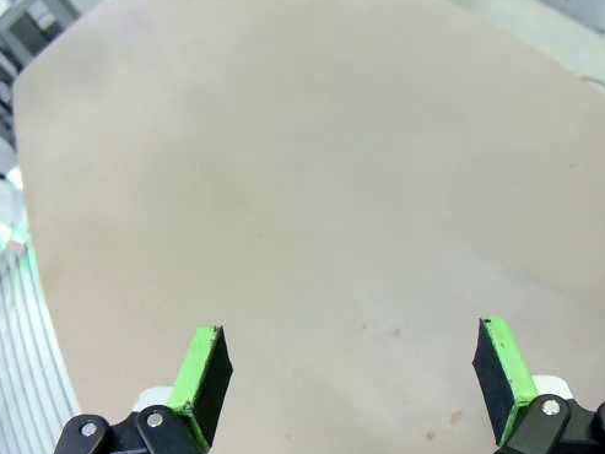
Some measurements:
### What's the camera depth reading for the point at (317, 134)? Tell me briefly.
446 mm.

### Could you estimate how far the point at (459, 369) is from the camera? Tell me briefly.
Estimated at 306 mm.

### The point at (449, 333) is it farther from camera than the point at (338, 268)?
Nope

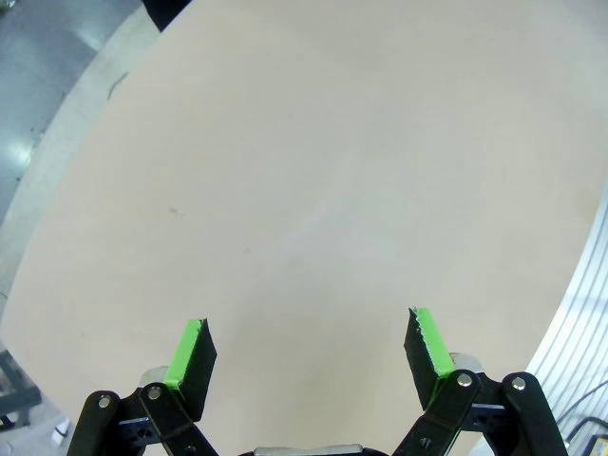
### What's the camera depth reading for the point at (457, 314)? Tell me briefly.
330 mm.

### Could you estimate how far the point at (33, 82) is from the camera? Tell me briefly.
Estimated at 1340 mm.

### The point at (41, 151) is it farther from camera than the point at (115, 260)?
Yep

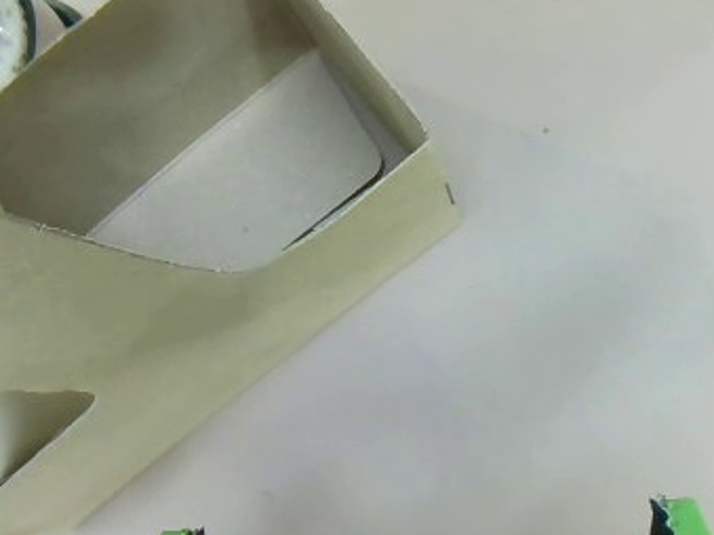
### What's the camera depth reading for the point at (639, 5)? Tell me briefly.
245 mm.

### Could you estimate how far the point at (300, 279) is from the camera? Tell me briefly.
Estimated at 197 mm.

